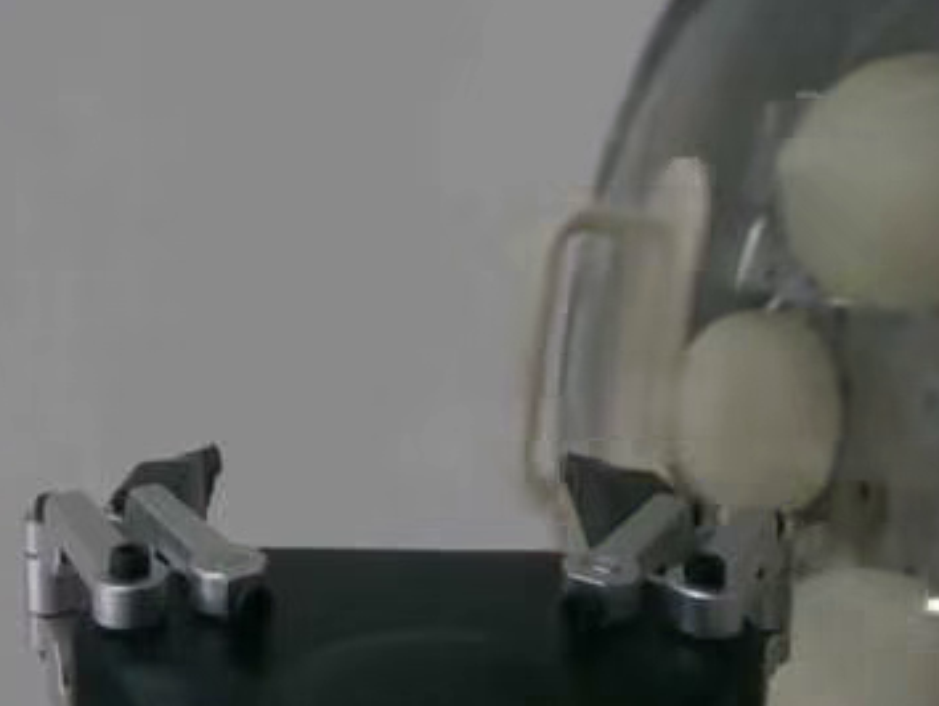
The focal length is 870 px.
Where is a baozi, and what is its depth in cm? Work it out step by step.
Position in the image: (905, 176)
Opposite edges: (904, 57), (904, 309)
Size in the image = 309 − 57 = 252 px
Actual size ≈ 7.5 cm
Distance from the camera = focal length × actual size / size in the image = 870 × 7.5 / 252 = 25.9 cm
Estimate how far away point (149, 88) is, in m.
0.501
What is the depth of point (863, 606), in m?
0.243
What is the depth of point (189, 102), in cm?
50.4
